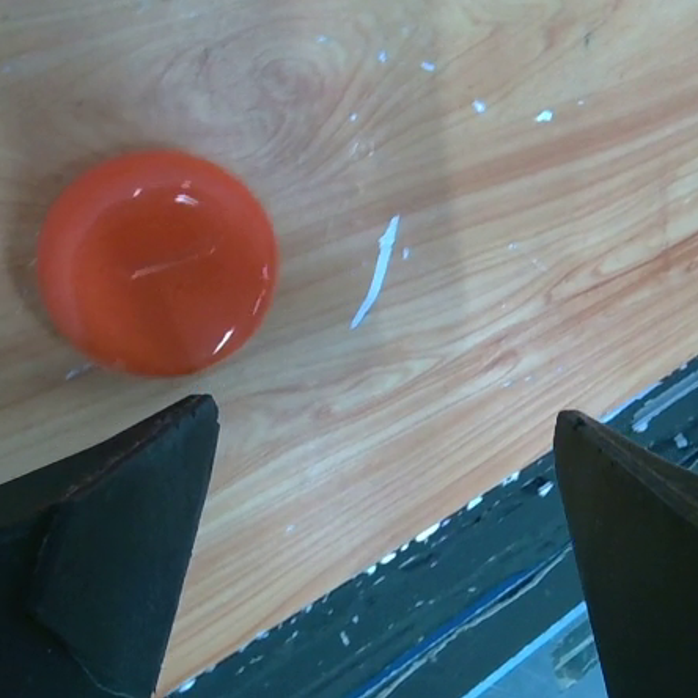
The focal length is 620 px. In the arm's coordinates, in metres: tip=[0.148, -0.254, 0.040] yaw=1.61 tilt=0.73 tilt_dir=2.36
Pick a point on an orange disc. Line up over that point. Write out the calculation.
Orange disc: at (159, 258)
Spot straight below the gripper: (314, 365)
Error right in the image ~ -0.043 m
Error up in the image ~ 0.041 m
Image right, in the arm's axes = (cos(yaw), sin(yaw)) = (cos(1.61), sin(1.61)) = (-0.039, 0.999)
Image up, in the arm's axes = (-sin(yaw), cos(yaw)) = (-0.999, -0.039)
Move = error right * image right + error up * image up = -0.043 * (-0.039, 0.999) + 0.041 * (-0.999, -0.039) = (-0.039, -0.045) m
Goal = tip + move = (0.148, -0.254) + (-0.039, -0.045) = (0.109, -0.299) m
Length of the move = sqrt((-0.039)**2 + (-0.045)**2) = 0.060 m
Lined up already (within 0.02 m)? 0.060 >= 0.02, so no
